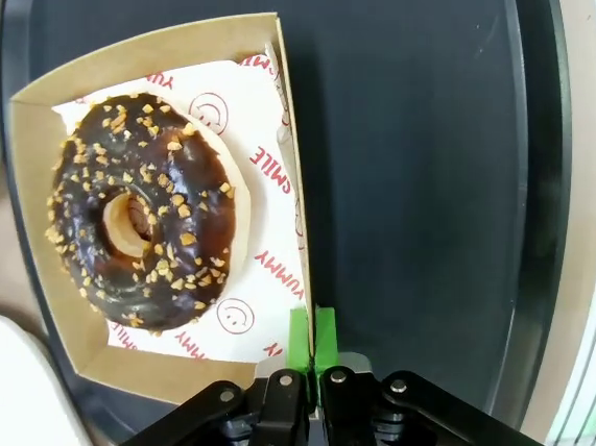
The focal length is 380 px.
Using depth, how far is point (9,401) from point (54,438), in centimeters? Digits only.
6.1
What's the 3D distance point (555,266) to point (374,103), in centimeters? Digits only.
9.5
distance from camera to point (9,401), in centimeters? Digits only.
25.2
